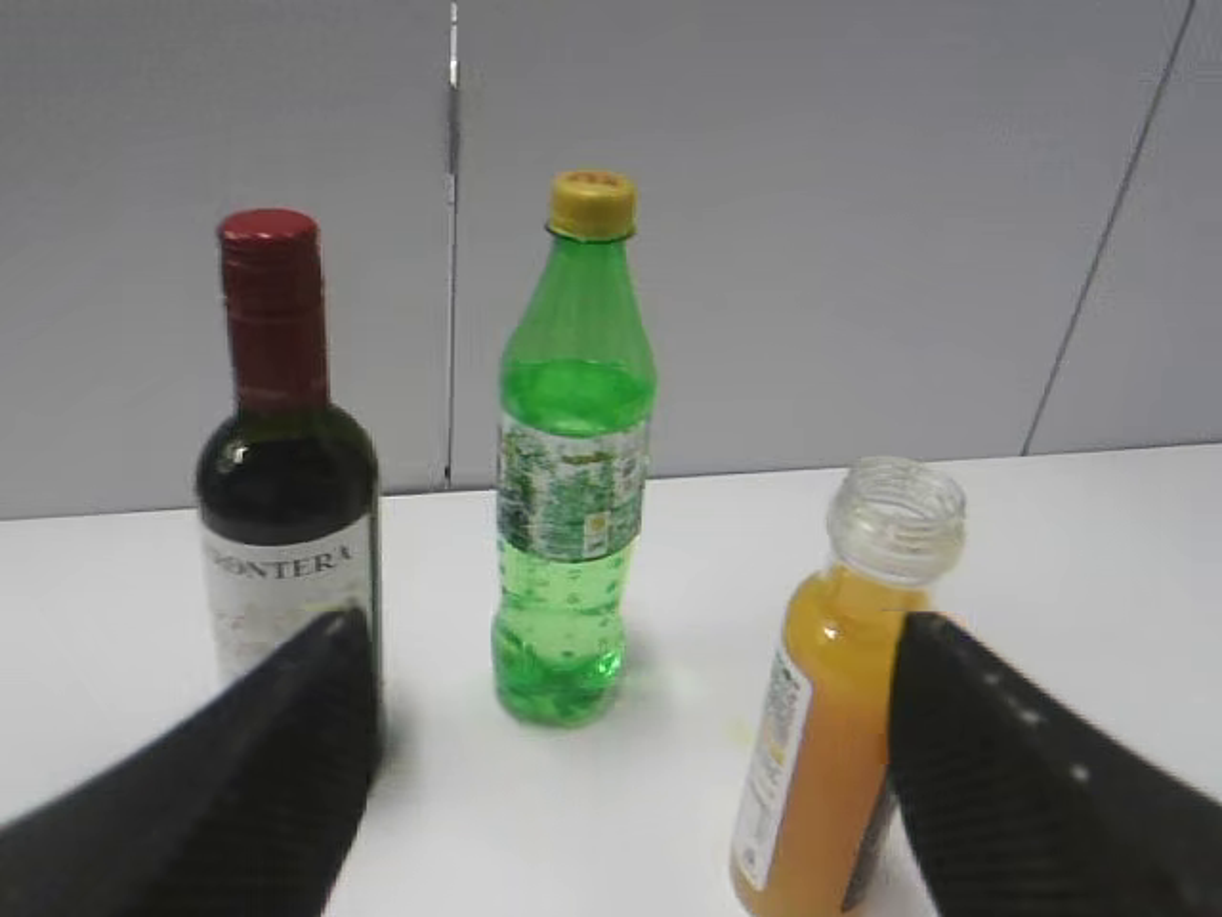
### If this photo were mirrored left-to-right, would the wine bottle at (289, 480) appear on the left or right of the green bottle at (575, 461)?
(A) right
(B) left
A

### For someone facing the lens head-on, which arm, left or right, would have to reach across their body to touch the wine bottle at (289, 480)?
(A) right
(B) left
B

